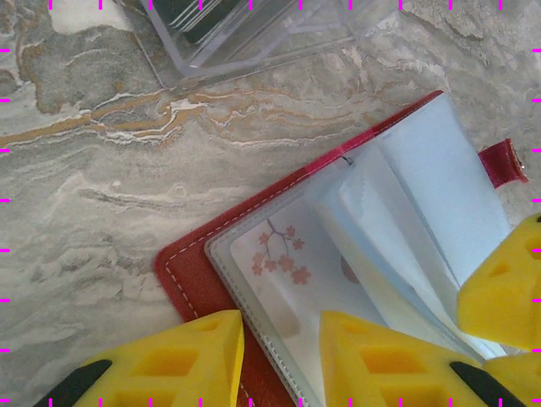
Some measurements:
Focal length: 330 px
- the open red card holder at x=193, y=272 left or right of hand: left
